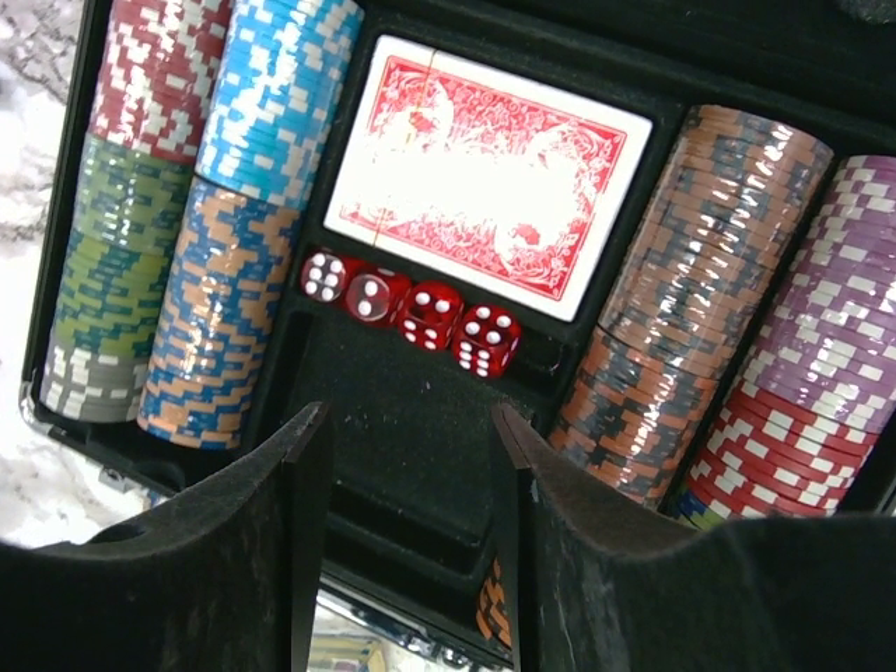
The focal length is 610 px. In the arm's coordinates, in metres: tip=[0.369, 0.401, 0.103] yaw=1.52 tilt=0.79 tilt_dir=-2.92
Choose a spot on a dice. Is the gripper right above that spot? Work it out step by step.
Dice: at (486, 339)
Where the gripper would land: (465, 375)
Offset right in the image ≈ 0.007 m
Offset up in the image ≈ 0.012 m
Image right, in the arm's axes = (cos(yaw), sin(yaw)) = (cos(1.52), sin(1.52)) = (0.051, 0.999)
Image up, in the arm's axes = (-sin(yaw), cos(yaw)) = (-0.999, 0.051)
Move = offset right × image right + offset up × image up = 0.007 × (0.051, 0.999) + 0.012 × (-0.999, 0.051) = (-0.012, 0.008) m
Goal = tip + move = (0.369, 0.401) + (-0.012, 0.008) = (0.357, 0.409) m
Distance to move = √((-0.012)² + 0.008²) = 0.014 m
Lined up (within 0.02 m)? 0.014 < 0.02, so yes
